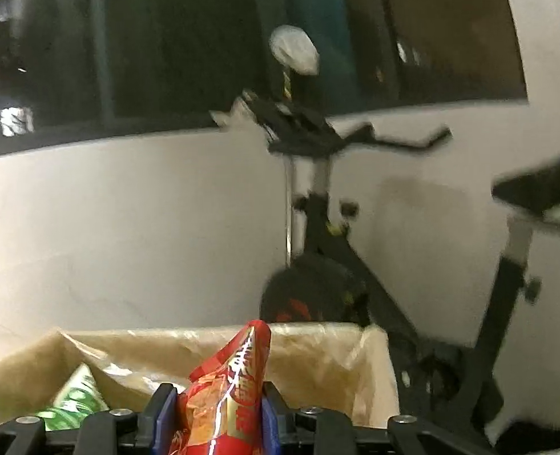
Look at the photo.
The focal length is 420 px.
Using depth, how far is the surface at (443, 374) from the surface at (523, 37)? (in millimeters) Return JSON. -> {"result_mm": 1016}
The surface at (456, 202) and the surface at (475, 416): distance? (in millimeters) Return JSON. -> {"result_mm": 619}
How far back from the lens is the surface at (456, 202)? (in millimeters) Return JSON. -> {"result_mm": 1235}
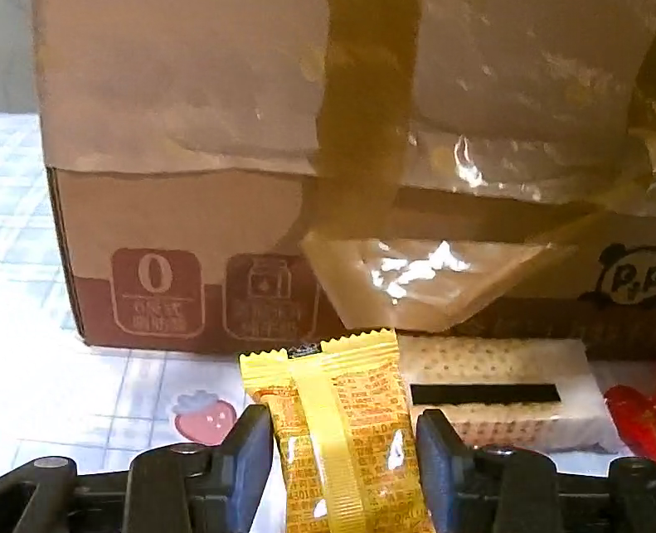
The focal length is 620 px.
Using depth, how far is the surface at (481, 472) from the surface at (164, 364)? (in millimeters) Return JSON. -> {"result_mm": 173}
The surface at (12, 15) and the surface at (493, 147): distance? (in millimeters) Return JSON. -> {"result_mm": 1132}
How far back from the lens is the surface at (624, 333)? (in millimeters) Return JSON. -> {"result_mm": 259}
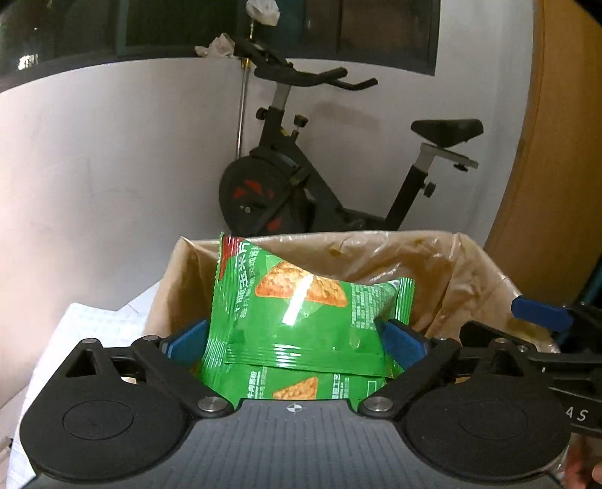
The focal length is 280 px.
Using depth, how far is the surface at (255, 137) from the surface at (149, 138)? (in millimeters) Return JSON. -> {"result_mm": 615}
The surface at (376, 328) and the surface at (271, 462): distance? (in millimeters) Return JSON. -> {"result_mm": 109}
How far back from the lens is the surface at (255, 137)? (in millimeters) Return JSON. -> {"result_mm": 1369}
